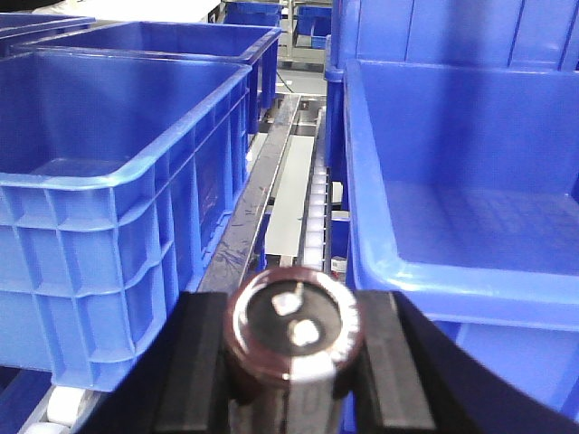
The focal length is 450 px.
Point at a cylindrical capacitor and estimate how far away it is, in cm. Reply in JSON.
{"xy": [292, 330], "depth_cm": 9.0}
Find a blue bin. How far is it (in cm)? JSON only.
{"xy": [99, 217], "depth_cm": 25.4}
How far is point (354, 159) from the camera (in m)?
0.282
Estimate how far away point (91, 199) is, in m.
0.246
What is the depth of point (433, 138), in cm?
62.2
